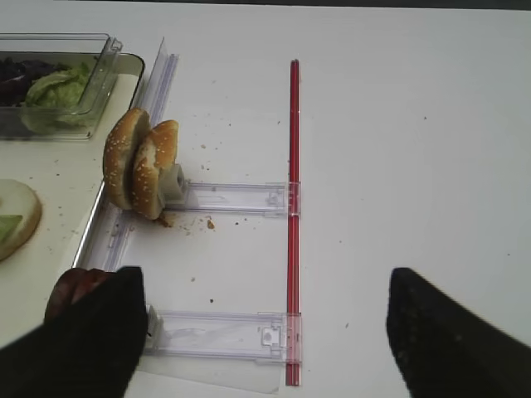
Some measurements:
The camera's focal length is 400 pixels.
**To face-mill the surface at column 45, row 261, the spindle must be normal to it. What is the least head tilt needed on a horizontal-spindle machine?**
89°

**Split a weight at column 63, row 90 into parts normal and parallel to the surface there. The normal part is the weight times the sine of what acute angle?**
76°

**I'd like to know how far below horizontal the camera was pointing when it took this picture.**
55°

